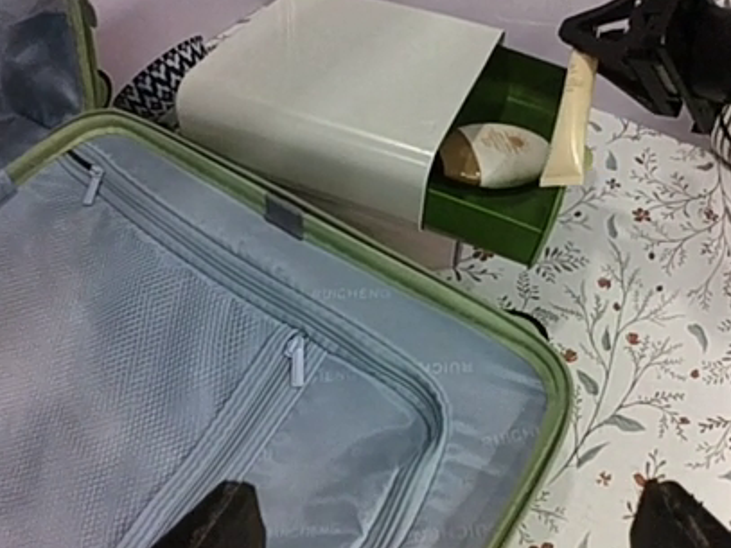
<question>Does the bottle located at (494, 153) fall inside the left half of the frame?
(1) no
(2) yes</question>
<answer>(1) no</answer>
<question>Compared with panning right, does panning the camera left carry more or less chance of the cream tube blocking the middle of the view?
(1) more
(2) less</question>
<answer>(2) less</answer>
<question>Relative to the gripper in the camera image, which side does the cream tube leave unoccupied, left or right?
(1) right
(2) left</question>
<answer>(2) left</answer>
